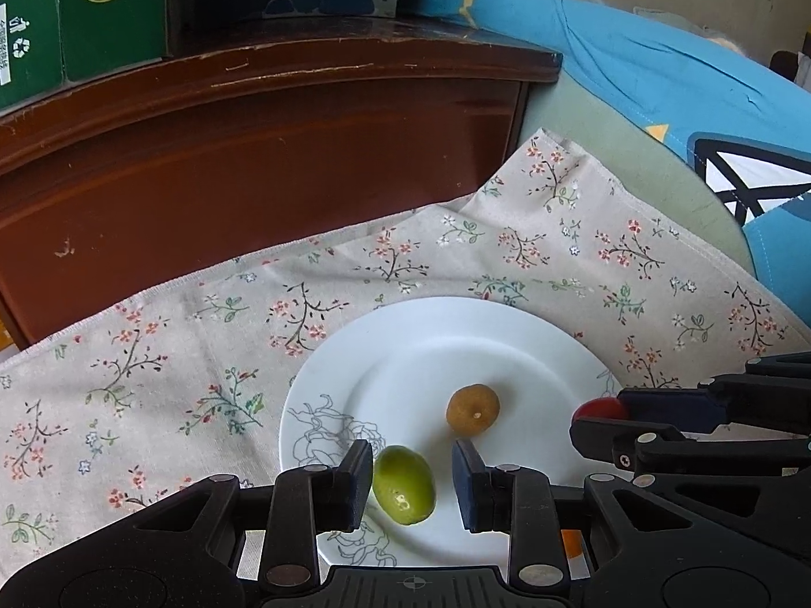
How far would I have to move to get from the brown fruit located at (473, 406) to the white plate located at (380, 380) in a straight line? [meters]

A straight line from the brown fruit located at (473, 406) to the white plate located at (380, 380) would be 0.060 m long.

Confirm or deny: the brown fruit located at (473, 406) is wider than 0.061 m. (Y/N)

N

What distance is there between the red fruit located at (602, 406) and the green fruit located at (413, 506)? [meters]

Taking depth into account, the red fruit located at (602, 406) and the green fruit located at (413, 506) are 0.094 m apart.

